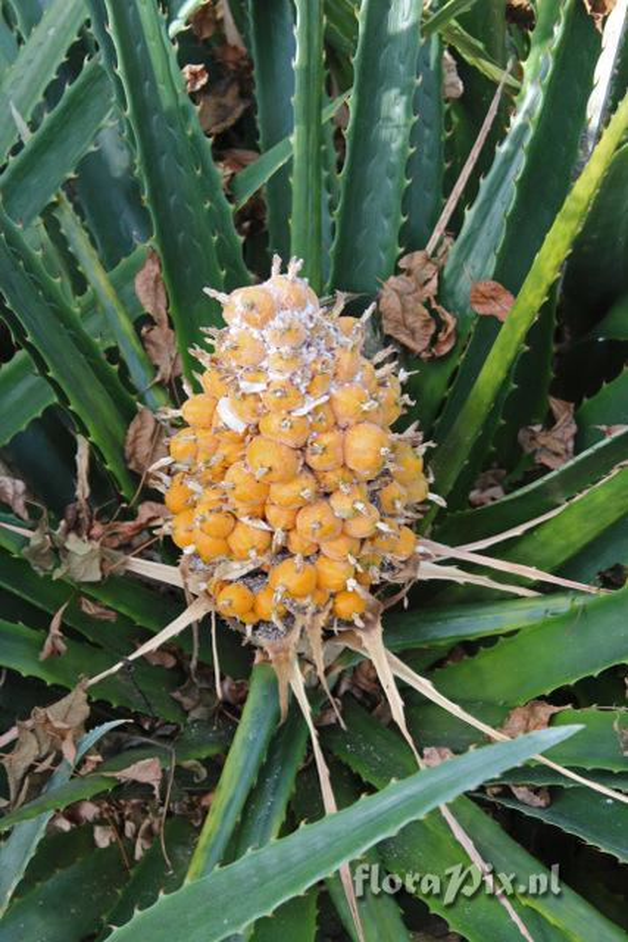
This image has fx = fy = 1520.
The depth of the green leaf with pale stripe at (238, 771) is 742 millimetres.
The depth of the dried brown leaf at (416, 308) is 834 millimetres.
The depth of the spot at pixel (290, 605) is 757 millimetres.
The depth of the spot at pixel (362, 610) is 754 millimetres.
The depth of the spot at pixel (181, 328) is 851 millimetres.
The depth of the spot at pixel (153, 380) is 848 millimetres.
